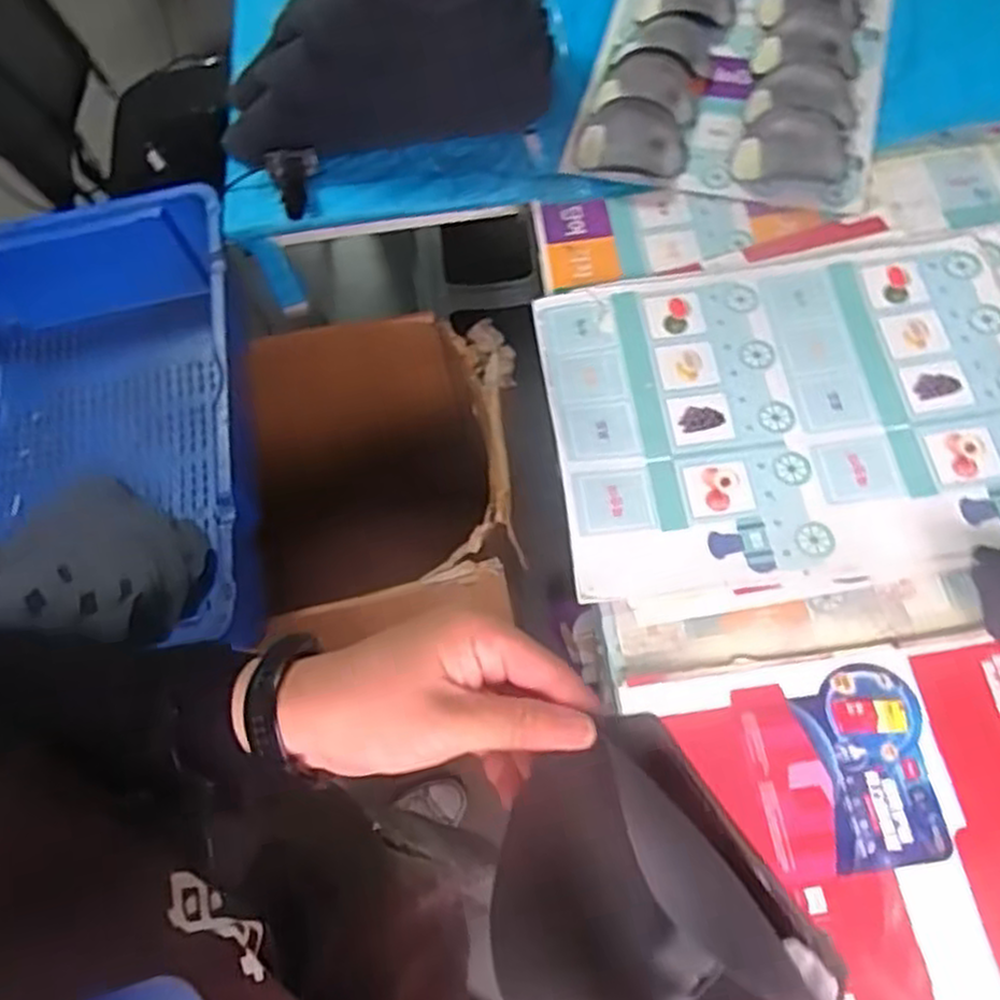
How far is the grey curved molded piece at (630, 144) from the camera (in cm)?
103.8
